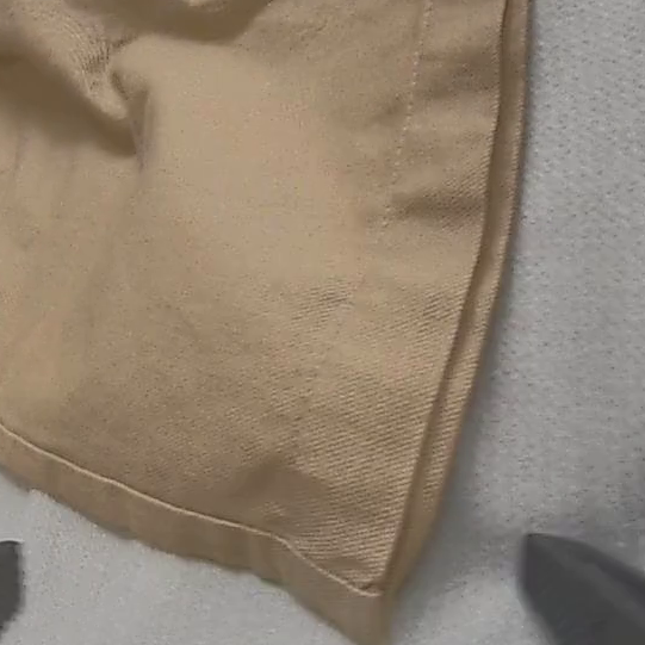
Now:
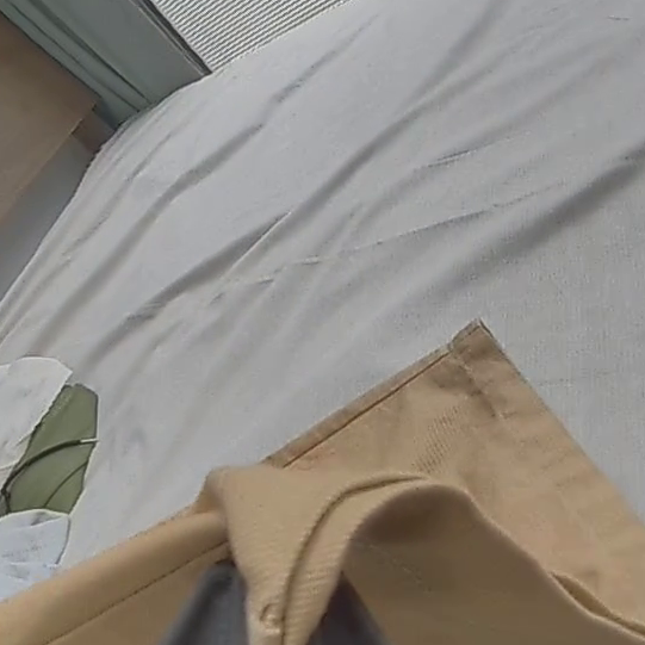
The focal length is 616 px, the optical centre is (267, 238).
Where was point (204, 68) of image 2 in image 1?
out of view
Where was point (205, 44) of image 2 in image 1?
out of view
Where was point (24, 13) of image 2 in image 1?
out of view
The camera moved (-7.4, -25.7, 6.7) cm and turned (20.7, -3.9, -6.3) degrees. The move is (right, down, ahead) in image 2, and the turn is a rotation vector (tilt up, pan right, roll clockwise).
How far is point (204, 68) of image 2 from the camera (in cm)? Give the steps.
In image 1: out of view, so can't triangulate
Depth by eye: about 139.2 cm
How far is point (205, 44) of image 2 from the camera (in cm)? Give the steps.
In image 1: out of view, so can't triangulate
Depth by eye: about 137.3 cm
